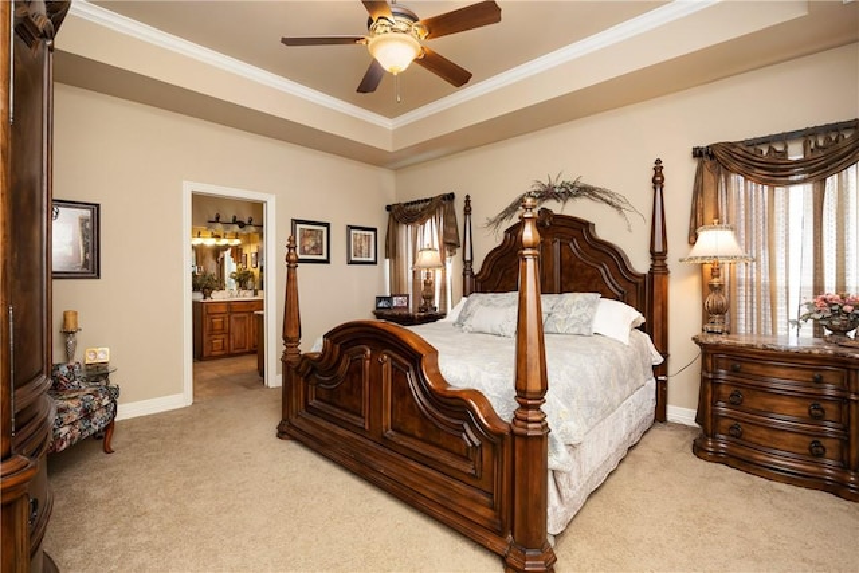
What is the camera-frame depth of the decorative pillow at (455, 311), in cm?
412.9
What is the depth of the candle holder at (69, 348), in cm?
322.9
